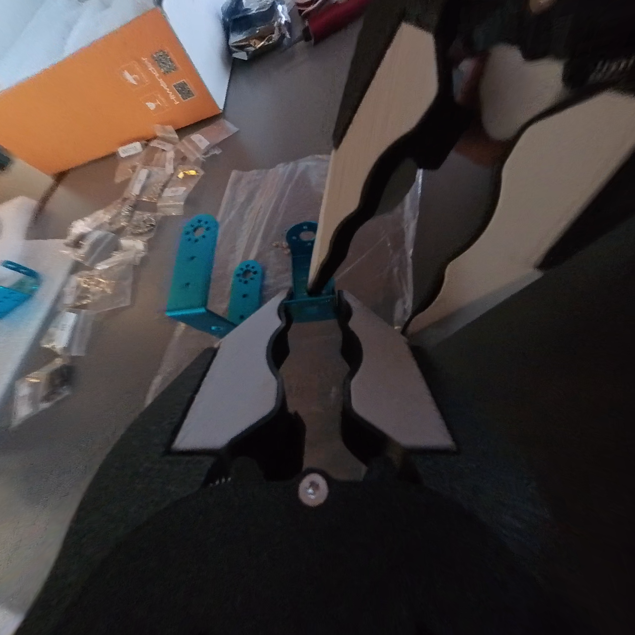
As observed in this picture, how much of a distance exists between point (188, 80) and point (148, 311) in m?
0.238

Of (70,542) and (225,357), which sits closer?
(70,542)

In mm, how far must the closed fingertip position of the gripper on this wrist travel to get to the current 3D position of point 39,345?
281

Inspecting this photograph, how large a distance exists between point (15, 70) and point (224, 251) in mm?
413

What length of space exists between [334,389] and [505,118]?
143 millimetres

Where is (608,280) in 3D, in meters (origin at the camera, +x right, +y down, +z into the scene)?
(0.152, -0.019, 0.140)

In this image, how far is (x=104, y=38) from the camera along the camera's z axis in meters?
0.239

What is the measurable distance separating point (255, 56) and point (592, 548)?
499 millimetres

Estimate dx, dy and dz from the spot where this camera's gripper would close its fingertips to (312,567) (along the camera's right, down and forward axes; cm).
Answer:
(-0.1, 5.4, -11.0)

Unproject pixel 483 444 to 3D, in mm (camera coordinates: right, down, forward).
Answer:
(40, 30, 64)

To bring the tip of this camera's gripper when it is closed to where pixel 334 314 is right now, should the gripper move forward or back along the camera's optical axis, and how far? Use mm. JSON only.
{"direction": "back", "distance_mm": 24}

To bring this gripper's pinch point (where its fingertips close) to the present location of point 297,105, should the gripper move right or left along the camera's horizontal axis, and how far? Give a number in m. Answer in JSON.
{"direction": "left", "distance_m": 0.020}

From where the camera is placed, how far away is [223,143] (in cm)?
28.1

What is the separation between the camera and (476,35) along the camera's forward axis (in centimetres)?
7.8

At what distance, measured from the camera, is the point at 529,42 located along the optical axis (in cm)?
7.7

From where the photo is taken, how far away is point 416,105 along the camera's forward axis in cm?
8.7

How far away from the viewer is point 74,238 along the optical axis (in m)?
0.279

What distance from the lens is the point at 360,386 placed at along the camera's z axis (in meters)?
0.079

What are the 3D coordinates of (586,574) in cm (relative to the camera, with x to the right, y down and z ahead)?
(10.8, 10.3, 10.7)

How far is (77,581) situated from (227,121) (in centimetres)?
36.2

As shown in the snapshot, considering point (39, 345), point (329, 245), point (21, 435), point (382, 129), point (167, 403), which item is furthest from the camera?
point (39, 345)

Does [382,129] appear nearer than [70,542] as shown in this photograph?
No

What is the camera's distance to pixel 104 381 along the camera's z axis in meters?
0.212

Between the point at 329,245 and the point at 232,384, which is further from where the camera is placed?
the point at 329,245

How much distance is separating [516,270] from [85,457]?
278mm

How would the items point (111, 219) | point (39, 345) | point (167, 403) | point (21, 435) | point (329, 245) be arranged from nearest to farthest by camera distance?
point (167, 403) → point (329, 245) → point (21, 435) → point (39, 345) → point (111, 219)

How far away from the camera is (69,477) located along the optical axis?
19.0 centimetres
